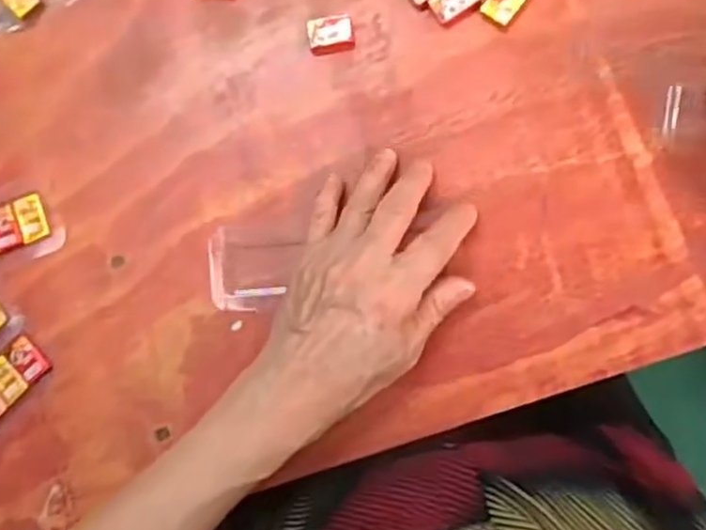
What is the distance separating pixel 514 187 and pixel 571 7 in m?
0.10

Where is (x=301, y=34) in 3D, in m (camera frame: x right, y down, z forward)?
(-0.029, -0.134, 0.423)

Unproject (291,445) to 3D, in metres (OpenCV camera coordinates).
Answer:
(-0.030, 0.087, 0.367)

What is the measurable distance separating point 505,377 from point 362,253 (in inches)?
4.31

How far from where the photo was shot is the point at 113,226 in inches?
17.14

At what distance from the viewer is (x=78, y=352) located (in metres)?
0.43

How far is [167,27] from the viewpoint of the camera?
1.419 ft

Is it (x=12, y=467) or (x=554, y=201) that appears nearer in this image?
(x=554, y=201)

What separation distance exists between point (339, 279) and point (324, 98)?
0.377 feet

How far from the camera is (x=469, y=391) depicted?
40.8 cm

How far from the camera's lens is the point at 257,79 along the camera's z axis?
0.42 meters

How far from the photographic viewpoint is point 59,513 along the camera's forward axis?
1.439 ft

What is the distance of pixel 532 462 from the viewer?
0.46 metres

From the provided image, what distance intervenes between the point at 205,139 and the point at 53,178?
95 mm

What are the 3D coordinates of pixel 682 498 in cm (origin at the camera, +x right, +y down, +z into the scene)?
(20.5, 14.4, 46.6)

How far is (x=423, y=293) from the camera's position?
0.38m

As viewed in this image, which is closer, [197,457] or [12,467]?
[197,457]

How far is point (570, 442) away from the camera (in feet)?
1.51

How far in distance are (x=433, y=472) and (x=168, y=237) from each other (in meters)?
0.20

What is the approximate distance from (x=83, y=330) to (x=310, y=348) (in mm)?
150
